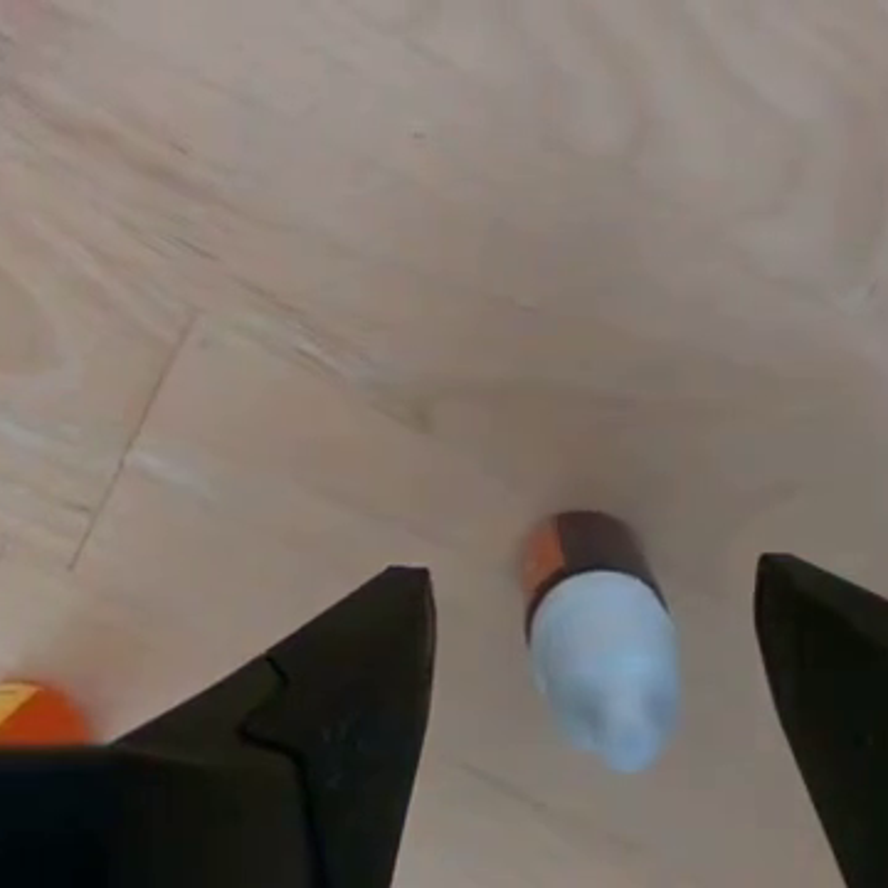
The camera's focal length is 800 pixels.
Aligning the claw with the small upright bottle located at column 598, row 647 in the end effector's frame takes 0.001m left and 0.003m down.
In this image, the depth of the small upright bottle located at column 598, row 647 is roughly 0.101m.
